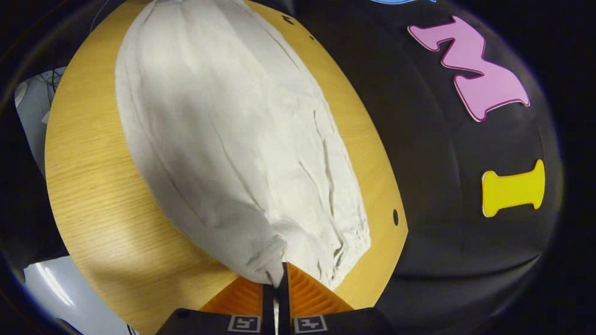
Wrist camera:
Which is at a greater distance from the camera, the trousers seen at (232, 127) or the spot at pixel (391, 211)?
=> The spot at pixel (391, 211).
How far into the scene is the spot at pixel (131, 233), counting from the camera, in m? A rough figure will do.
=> 0.09 m.
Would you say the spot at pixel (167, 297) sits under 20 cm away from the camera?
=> Yes.
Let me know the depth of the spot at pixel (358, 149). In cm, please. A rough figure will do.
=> 43 cm.
